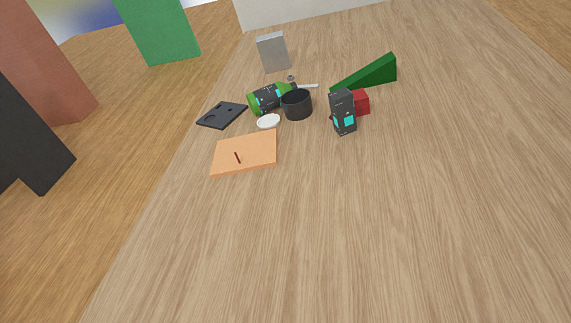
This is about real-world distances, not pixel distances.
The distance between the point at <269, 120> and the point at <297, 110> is 8.6 centimeters.
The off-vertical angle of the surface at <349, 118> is 0 deg.
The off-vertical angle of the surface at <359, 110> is 0 deg.
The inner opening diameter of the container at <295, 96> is 6.9 centimeters.
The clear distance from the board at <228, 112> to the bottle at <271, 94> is 2.3 centimeters.
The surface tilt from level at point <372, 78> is 90 deg.
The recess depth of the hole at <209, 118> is 0.4 centimeters.
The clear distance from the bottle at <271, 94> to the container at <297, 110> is 0.8 centimeters.
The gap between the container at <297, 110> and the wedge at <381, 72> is 6.2 centimeters.
